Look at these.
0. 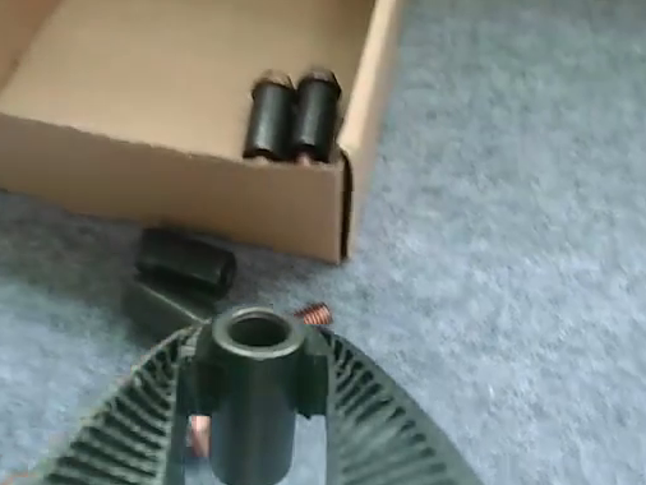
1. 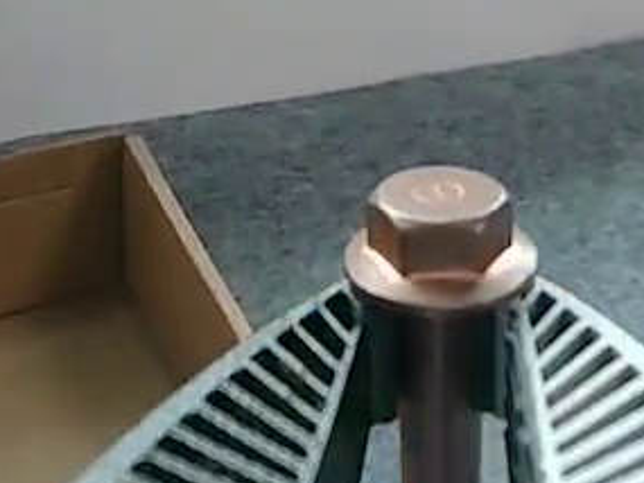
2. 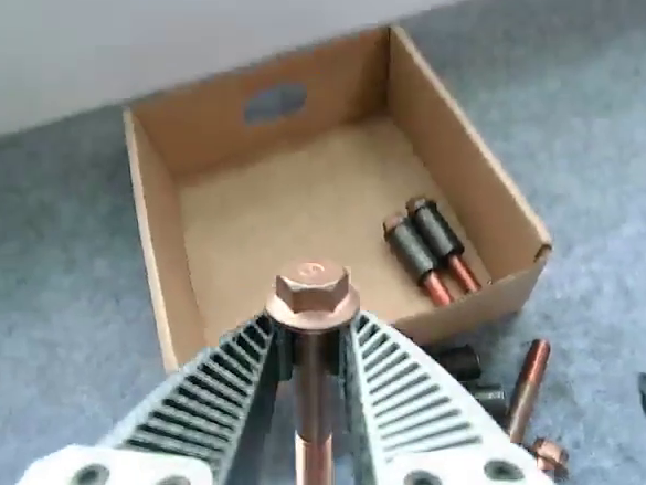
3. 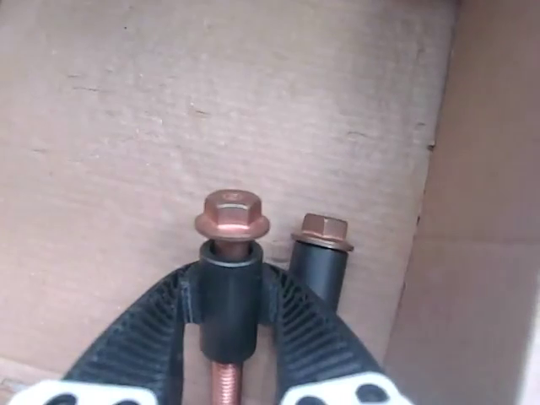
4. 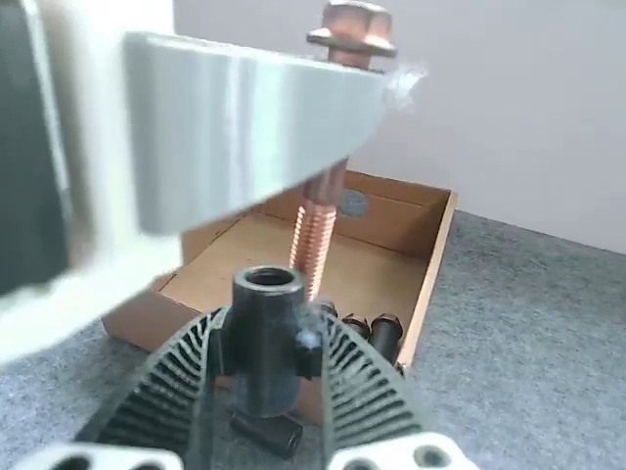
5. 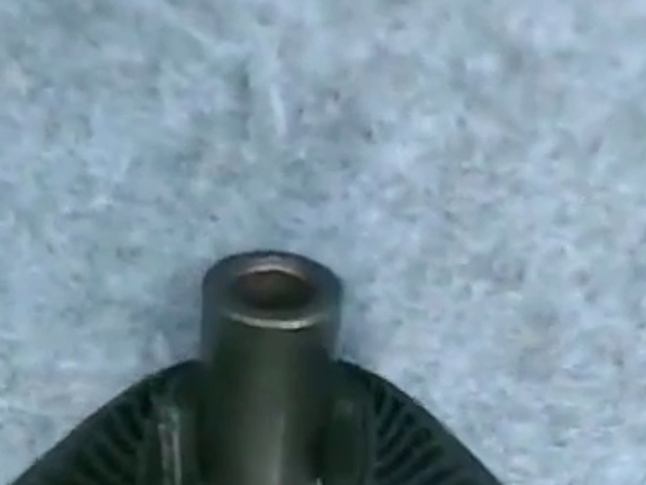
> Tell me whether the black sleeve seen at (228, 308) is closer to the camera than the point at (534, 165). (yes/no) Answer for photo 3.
no
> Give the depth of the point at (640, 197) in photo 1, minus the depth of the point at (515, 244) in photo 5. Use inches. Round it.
14in
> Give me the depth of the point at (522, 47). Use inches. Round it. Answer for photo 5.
4in
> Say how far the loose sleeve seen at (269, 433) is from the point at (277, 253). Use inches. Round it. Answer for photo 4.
7in
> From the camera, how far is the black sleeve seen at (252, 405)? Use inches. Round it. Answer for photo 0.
4in
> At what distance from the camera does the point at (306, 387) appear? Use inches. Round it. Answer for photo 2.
4in
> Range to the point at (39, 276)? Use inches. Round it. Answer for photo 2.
12in
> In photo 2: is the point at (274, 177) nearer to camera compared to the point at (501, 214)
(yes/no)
no
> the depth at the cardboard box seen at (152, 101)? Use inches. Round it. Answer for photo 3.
6in
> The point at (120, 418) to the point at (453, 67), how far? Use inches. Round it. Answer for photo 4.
15in
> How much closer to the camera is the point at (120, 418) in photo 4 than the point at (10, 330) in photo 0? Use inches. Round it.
5in
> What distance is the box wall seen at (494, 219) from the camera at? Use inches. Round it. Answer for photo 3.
4in
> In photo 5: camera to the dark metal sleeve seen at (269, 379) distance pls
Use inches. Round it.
4in
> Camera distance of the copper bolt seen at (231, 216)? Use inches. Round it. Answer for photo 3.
4in
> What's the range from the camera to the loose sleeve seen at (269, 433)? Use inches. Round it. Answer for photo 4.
9in
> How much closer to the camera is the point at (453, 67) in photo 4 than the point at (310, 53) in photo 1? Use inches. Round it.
4in
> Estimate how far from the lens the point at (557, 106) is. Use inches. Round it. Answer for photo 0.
11in
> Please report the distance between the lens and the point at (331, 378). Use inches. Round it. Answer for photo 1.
4in
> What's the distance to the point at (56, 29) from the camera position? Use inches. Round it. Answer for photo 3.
6in
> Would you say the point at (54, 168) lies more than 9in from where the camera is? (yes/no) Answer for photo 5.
no
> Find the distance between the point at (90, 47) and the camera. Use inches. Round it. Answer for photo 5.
4in
